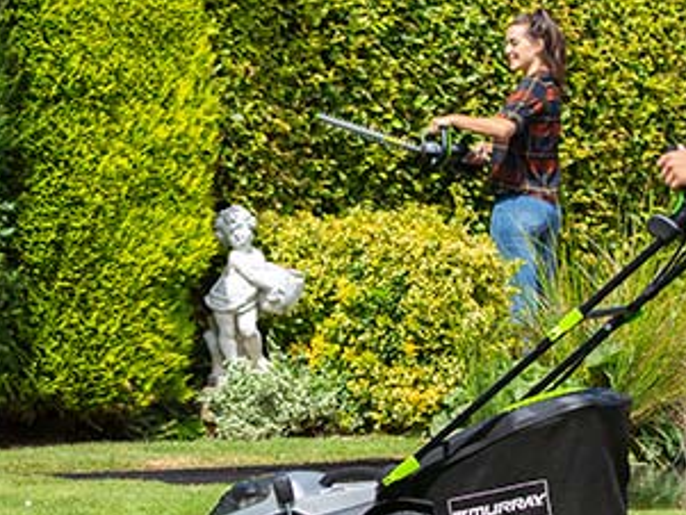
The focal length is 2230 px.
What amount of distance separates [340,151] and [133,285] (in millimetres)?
1908

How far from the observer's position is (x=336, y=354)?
1139 cm

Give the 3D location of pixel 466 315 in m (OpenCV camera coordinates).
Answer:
(0.62, 0.29, 11.22)

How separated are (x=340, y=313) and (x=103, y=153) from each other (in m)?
1.47

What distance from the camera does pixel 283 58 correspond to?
12.2 m

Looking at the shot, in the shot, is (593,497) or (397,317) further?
(397,317)

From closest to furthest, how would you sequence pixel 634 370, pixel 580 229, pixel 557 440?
pixel 557 440
pixel 634 370
pixel 580 229

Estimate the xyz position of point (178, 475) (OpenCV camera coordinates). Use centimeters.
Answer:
(-70, 93, 955)

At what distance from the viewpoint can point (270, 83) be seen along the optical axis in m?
12.1

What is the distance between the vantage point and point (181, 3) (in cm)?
1129

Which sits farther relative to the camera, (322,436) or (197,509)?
(322,436)

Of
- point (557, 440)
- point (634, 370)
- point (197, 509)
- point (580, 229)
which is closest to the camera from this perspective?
point (557, 440)

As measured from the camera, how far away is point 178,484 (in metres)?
9.02

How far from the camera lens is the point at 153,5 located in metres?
11.2

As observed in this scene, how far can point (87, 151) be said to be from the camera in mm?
10903

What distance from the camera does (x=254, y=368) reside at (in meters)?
11.4

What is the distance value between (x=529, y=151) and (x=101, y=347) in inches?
90.1

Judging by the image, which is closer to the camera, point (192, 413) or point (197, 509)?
point (197, 509)

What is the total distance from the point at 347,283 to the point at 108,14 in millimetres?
1809

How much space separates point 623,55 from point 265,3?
2845 mm

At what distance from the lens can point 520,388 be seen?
975 cm

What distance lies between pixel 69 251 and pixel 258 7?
1.97 m

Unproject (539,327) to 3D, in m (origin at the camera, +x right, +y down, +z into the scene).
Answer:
(0.94, 0.34, 10.77)
